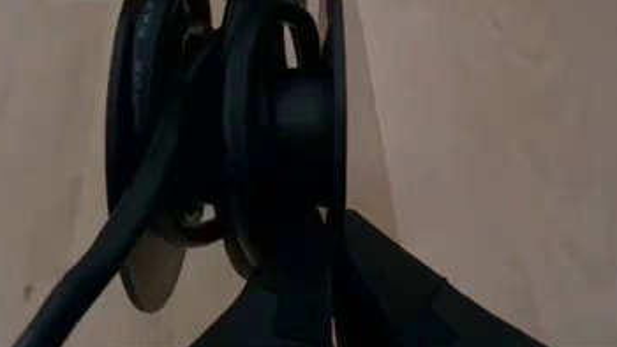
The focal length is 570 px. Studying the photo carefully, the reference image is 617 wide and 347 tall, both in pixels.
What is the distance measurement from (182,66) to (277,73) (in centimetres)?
2.0

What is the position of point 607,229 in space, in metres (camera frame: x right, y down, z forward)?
(0.111, 0.021, 0.219)

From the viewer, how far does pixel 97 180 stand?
24.1cm

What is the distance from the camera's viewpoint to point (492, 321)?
0.222 ft

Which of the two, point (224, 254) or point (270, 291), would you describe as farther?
point (224, 254)

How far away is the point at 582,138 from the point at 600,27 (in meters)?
0.065

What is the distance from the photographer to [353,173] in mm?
236

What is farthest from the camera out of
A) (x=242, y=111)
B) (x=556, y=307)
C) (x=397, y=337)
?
(x=556, y=307)

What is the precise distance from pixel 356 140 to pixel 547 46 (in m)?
0.101

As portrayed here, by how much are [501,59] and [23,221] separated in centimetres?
22.0

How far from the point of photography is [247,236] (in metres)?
0.109

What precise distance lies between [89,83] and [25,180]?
0.182ft

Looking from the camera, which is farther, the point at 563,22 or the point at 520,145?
the point at 563,22

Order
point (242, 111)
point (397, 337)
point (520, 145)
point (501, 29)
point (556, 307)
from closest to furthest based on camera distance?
1. point (397, 337)
2. point (242, 111)
3. point (556, 307)
4. point (520, 145)
5. point (501, 29)

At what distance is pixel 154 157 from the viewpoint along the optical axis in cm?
9.9

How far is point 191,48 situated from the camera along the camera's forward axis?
11.2 centimetres

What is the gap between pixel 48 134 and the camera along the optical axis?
0.254 metres

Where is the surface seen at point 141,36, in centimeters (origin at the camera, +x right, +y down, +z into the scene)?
(-3.1, -2.5, 10.2)

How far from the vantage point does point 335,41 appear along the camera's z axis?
114 millimetres

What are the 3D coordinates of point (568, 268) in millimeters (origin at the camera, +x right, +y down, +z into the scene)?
(94, 34, 213)

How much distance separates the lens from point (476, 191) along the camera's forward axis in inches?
9.04

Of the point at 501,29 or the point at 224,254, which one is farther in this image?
the point at 501,29

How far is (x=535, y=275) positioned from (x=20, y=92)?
0.240m
